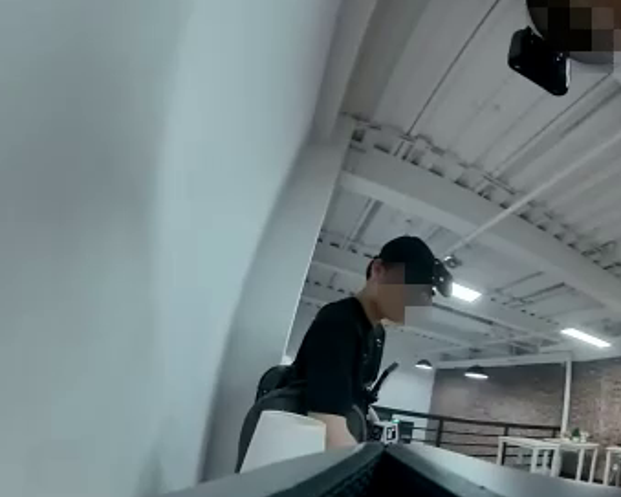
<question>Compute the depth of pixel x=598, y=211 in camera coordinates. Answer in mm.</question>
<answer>1634</answer>
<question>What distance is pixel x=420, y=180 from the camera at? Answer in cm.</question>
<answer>206.5</answer>
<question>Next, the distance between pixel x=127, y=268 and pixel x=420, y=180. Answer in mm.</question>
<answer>2082</answer>
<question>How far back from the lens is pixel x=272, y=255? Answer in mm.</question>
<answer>1395</answer>
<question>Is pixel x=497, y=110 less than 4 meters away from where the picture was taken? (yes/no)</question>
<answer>Yes.</answer>
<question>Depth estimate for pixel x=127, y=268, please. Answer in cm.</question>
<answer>39.0</answer>
